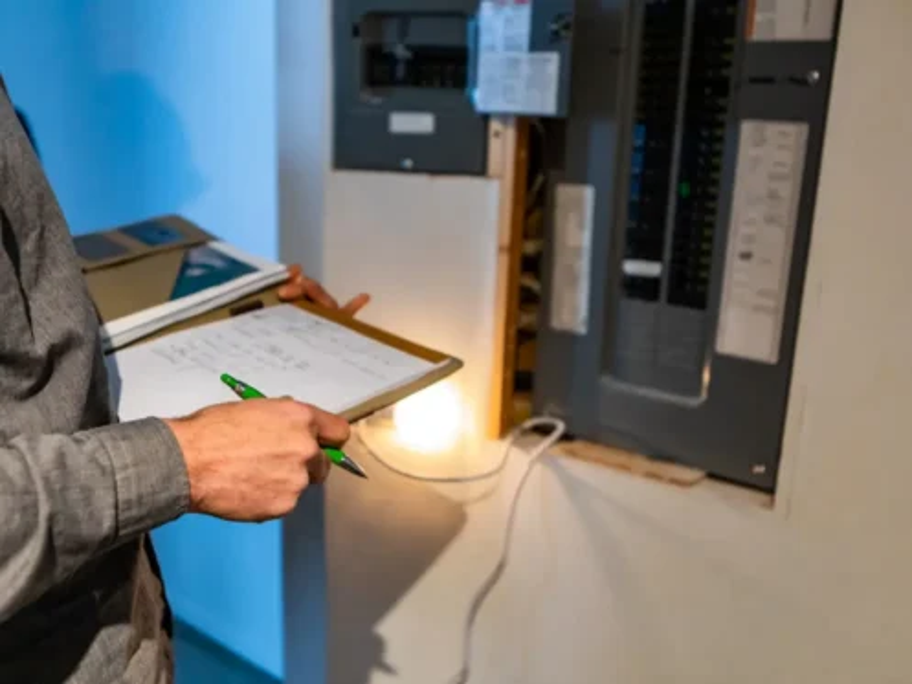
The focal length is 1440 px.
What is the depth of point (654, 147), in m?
1.345
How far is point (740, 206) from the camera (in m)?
1.296
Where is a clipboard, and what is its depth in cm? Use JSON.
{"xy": [340, 319], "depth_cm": 131.3}
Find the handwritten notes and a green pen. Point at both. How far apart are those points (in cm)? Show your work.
Handwritten notes: at (259, 364), depth ≈ 118.9 cm
Green pen: at (327, 452), depth ≈ 105.2 cm
Gap in the image plane ≈ 9.3 cm
Depth gap = 118.9 - 105.2 = 13.7 cm
Total distance = √(gap in the image plane² + depth gap²) = √(9.3² + 13.7²) = 16.6 cm
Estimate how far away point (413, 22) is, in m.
1.436
